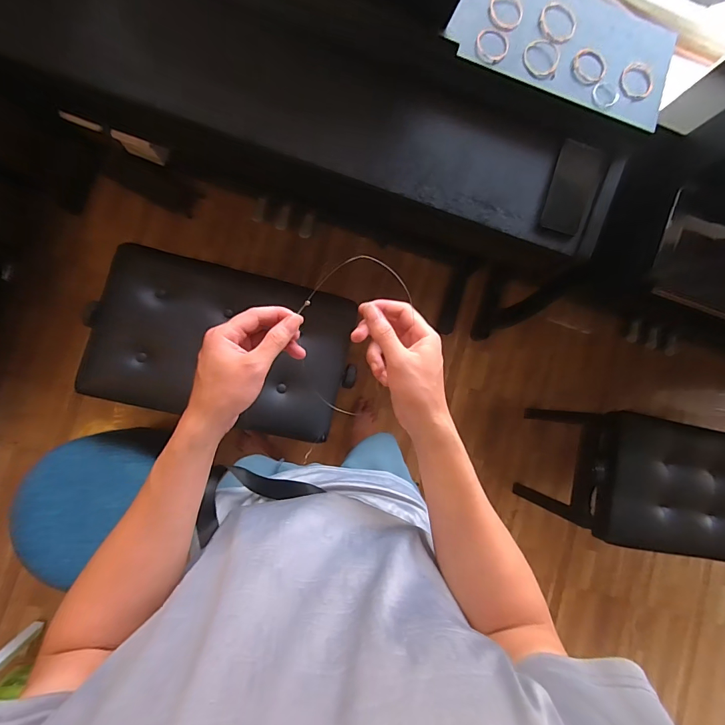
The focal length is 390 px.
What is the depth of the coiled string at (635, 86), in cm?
67.2
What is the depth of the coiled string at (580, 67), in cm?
66.5
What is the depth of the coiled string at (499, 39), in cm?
64.4
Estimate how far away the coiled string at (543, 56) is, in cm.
65.6
